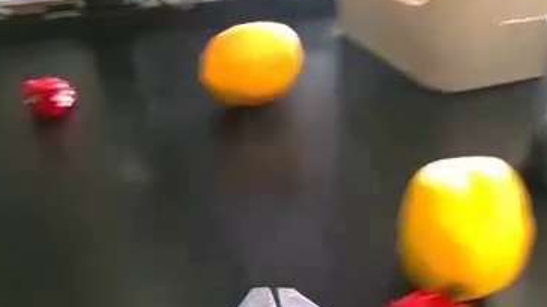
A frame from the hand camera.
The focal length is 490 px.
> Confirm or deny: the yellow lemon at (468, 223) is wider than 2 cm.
yes
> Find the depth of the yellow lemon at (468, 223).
19.0 cm
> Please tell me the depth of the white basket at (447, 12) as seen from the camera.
33.4 cm
